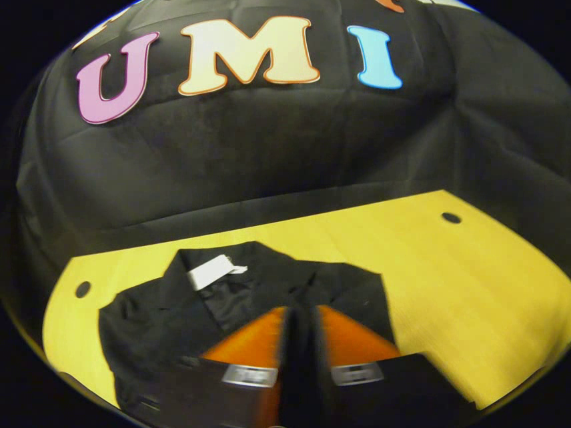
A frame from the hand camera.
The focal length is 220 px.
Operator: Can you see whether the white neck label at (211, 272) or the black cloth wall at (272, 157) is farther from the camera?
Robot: The black cloth wall is the farther one.
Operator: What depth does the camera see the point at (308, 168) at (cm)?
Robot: About 54.4 centimetres from the camera.
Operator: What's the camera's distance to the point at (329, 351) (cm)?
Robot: Depth: 7.5 centimetres.
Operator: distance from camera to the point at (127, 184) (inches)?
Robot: I'd estimate 17.4 inches.
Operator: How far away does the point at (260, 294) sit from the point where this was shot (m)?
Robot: Depth: 0.254 metres.
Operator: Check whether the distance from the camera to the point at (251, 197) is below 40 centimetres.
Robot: No.
